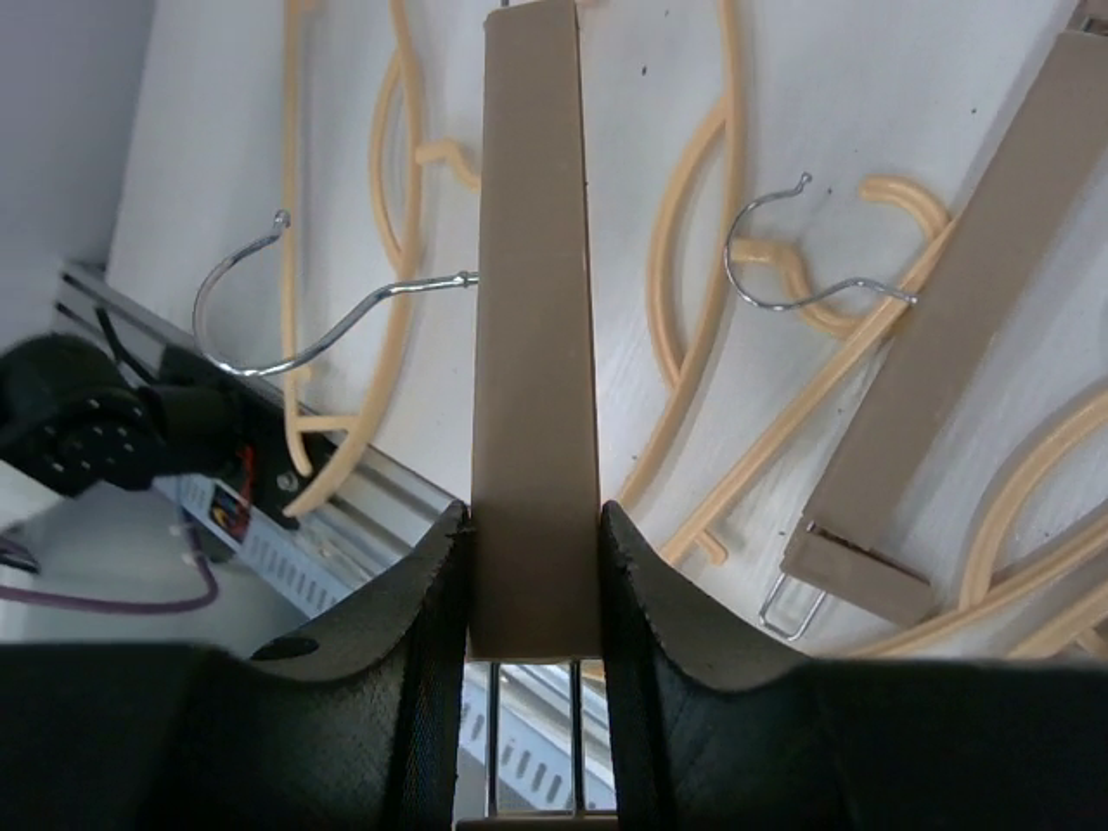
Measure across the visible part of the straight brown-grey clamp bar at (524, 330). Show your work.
Actual size ≈ 2.5 cm
Endpoints: (478, 330), (591, 330)
Apparent size = 591 - 478 = 113 px
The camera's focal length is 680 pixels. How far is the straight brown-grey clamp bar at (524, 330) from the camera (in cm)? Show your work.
Distance = focal length × actual size / apparent size = 680 × 2.5 / 113 = 15.0 cm
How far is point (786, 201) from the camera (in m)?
0.293
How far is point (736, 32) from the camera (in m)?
0.302
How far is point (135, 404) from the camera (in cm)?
39.8
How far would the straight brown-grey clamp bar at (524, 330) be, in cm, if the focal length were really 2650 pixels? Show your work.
Distance = focal length × actual size / apparent size = 2650 × 2.5 / 113 = 58.6 cm
